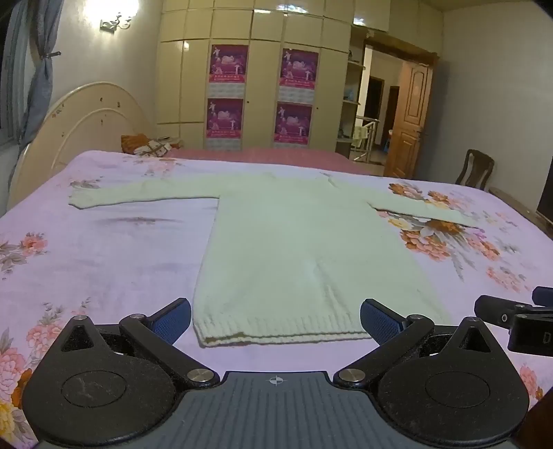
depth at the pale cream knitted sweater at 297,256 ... 0.41 metres.
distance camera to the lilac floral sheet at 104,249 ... 0.37 metres.
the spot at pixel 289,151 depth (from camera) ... 2.27 metres.
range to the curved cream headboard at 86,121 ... 1.15 metres.
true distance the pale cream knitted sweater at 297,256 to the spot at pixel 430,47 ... 3.88 metres.
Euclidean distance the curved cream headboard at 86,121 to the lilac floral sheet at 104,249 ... 1.40 metres.
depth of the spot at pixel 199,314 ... 0.28 metres.
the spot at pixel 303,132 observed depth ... 2.85 metres.
